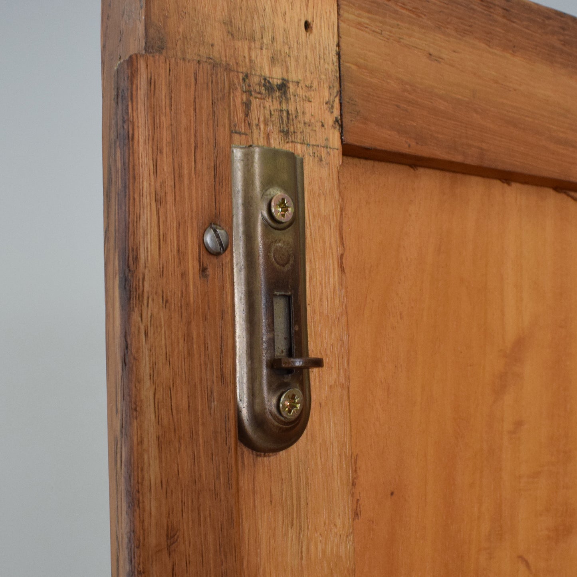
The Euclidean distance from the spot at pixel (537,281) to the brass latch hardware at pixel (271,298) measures 0.128 meters.
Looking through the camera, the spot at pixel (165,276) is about 0.247 meters away.
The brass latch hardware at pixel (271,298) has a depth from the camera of 0.266 meters.
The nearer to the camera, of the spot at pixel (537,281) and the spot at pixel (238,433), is the spot at pixel (238,433).
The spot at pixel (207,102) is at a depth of 0.256 meters.
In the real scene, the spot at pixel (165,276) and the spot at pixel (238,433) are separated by 0.049 meters, point to point.
